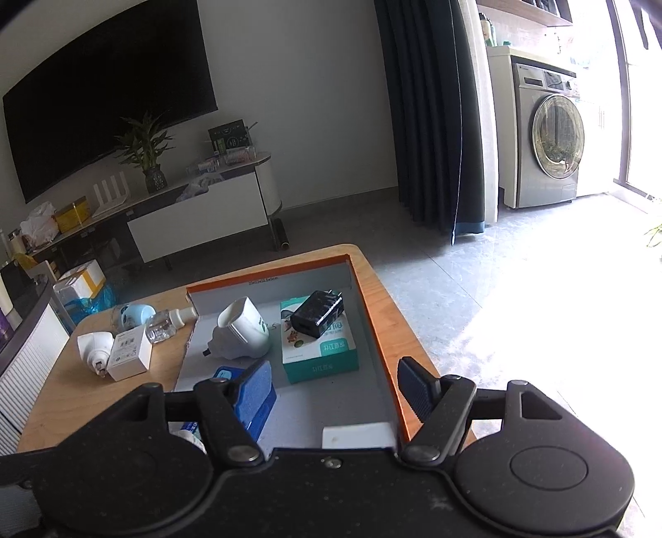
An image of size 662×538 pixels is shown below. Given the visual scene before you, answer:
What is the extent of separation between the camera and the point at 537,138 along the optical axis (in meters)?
1.175

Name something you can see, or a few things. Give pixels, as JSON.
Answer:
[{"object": "white charger", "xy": [358, 435]}]

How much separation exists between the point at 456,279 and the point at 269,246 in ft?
2.887

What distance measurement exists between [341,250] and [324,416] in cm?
30.7

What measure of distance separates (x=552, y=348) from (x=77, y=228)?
1995 millimetres

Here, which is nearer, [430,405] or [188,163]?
[430,405]

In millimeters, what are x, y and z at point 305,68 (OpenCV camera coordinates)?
(-133, -1097, 1241)

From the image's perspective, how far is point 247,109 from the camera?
4.272 feet

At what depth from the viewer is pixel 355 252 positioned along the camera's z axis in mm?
485

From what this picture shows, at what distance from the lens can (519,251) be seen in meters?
1.099

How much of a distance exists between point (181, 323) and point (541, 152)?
5.622 ft

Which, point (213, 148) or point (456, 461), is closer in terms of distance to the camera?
point (456, 461)

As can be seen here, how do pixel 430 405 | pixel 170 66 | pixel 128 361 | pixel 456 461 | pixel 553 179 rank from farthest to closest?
pixel 553 179 → pixel 170 66 → pixel 128 361 → pixel 430 405 → pixel 456 461

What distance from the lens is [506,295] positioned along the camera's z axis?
90.7 cm

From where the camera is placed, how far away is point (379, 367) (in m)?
0.256

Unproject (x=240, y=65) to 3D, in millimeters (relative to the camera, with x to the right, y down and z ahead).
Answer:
(-449, -1099, 1167)

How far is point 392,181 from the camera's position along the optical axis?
1664 millimetres

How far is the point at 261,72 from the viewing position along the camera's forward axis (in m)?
1.212
